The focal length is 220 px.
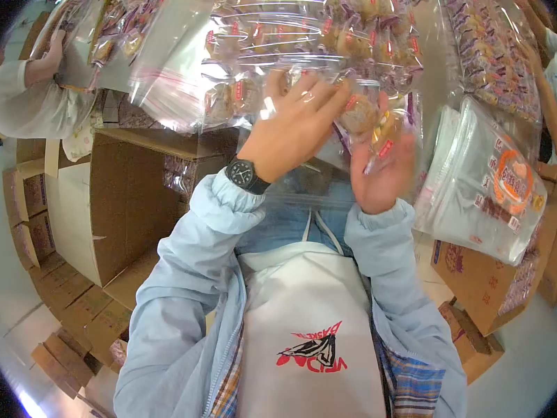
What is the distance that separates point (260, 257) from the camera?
0.447m

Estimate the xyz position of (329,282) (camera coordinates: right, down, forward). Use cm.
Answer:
(8.4, 12.3, 33.5)

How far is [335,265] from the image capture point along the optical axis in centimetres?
37.0

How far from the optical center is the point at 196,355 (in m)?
0.193

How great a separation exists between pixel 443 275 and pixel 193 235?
1.180 m

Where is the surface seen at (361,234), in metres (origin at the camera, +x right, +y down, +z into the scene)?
(0.111, 0.035, 0.273)

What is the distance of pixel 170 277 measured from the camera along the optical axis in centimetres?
25.0

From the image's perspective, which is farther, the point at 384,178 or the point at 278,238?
the point at 278,238

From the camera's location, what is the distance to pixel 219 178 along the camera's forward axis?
0.253 metres

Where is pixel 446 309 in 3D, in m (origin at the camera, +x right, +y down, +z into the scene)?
(1.160, 0.703, 1.022)

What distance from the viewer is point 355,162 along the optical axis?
27.5cm

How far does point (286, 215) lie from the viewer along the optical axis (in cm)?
45.1

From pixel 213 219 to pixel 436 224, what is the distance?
360 millimetres

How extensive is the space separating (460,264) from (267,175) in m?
1.012

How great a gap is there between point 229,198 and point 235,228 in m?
0.039

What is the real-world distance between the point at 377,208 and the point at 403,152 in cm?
8.7

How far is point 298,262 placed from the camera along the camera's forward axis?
0.365 meters

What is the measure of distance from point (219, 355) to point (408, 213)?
0.302m

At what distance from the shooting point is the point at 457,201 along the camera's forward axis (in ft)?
0.920
